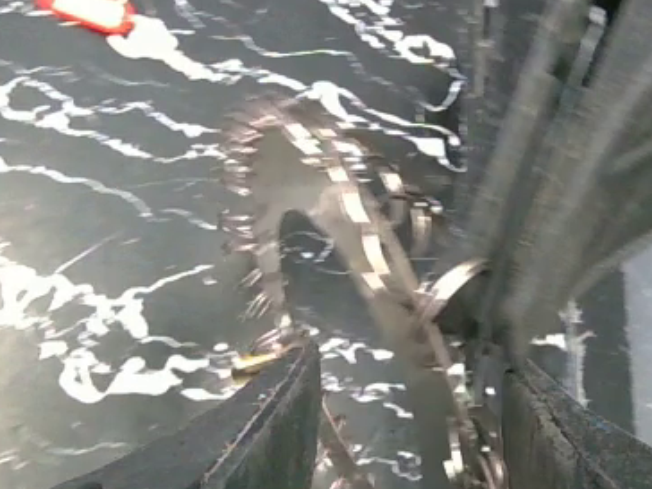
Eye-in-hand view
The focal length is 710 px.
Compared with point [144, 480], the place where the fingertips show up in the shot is higher.
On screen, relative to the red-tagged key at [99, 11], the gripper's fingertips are lower.
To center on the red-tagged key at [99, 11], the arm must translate left.
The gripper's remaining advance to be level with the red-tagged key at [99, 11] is 27.0 cm.
